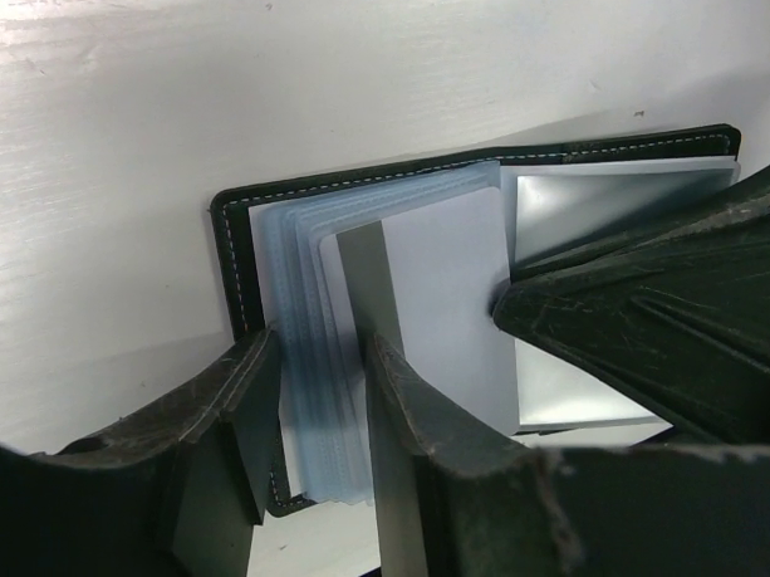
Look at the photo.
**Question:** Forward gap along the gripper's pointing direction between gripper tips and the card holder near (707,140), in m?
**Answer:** The card holder near (707,140) is 0.075 meters ahead.

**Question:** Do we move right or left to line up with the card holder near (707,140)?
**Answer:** It's right for the card holder near (707,140).

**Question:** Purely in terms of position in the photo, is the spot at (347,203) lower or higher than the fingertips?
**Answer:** In the photo, the spot at (347,203) appears higher than the fingertips.

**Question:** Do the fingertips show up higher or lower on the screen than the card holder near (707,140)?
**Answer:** The fingertips are lower in the 2D image.

